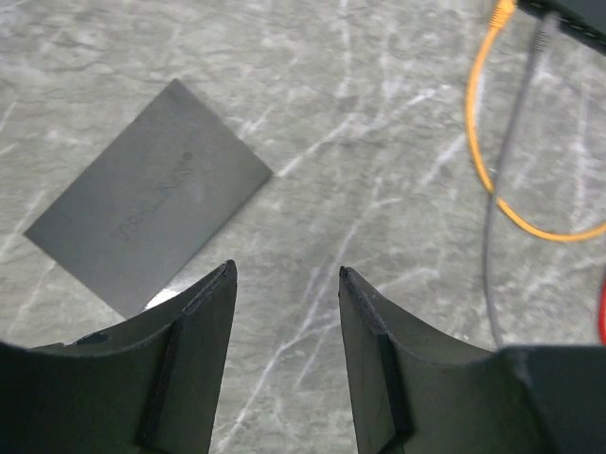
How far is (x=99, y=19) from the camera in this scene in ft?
0.92

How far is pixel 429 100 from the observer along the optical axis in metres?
0.32

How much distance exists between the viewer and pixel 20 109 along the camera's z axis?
0.28 meters

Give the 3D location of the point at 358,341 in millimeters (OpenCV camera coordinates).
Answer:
(16, 31, 102)

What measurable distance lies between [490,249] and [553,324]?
108mm

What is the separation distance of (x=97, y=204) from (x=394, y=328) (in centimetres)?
25.6

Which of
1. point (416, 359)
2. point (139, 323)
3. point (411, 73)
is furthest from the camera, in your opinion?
point (411, 73)

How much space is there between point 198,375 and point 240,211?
21.7 centimetres

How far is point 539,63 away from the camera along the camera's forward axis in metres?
0.33

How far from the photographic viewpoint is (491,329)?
1.146 feet

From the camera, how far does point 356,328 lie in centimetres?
10.6

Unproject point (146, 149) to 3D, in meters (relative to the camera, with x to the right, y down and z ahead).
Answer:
(-0.115, -0.059, 0.272)

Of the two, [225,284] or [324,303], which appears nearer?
[225,284]

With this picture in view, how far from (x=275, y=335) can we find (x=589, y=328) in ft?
1.02

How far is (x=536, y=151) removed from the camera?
1.118ft

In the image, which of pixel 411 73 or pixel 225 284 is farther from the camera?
pixel 411 73

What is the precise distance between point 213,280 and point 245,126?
0.681 ft

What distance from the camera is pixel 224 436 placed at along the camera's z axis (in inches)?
12.68

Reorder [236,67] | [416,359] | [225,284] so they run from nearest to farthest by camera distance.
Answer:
[416,359], [225,284], [236,67]

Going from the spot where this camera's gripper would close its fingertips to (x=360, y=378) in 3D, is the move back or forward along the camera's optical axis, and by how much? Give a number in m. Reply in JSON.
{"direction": "back", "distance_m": 0.050}

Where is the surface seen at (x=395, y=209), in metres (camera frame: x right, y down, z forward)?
(0.082, -0.018, 0.326)

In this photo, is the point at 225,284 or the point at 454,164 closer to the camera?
the point at 225,284

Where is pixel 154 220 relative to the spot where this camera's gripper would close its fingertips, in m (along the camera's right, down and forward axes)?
(-0.104, -0.024, 0.128)

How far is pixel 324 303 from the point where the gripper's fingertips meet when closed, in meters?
0.18

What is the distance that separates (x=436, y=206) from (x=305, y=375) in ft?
0.63

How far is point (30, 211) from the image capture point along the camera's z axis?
286 millimetres

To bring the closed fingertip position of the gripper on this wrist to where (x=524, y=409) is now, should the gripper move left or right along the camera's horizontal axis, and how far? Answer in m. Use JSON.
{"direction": "right", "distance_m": 0.025}
